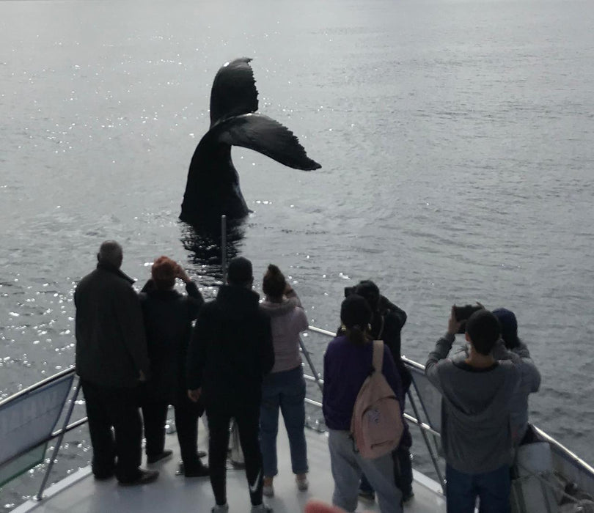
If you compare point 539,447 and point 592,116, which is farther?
point 592,116

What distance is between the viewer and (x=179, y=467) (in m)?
7.44

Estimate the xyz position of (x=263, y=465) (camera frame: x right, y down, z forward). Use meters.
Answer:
(-0.25, 1.56, 7.02)

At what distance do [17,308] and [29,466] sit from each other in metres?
10.7

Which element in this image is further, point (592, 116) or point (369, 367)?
point (592, 116)

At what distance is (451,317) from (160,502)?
2618mm

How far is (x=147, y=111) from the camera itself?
4669 cm

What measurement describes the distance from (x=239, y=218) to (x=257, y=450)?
52.7 ft

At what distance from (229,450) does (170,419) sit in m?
5.03

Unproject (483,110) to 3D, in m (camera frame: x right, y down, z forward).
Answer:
(8.68, -6.80, 43.66)

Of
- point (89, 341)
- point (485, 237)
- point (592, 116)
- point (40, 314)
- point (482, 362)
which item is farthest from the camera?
point (592, 116)

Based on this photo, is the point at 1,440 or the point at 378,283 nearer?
the point at 1,440

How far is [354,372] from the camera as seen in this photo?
19.8 feet

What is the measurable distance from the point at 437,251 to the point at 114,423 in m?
14.4

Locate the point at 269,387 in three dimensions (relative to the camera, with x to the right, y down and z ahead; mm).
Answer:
(-202, 964, 6910)

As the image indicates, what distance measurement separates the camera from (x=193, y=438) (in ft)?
23.8

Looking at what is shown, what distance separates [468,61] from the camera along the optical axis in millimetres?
67000

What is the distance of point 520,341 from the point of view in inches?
245

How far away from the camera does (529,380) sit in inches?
234

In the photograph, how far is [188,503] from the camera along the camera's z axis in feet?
23.0

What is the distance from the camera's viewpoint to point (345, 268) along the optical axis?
63.9 ft

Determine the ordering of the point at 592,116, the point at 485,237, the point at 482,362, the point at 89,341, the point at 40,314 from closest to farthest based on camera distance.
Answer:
the point at 482,362 < the point at 89,341 < the point at 40,314 < the point at 485,237 < the point at 592,116

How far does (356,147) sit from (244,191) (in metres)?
9.79
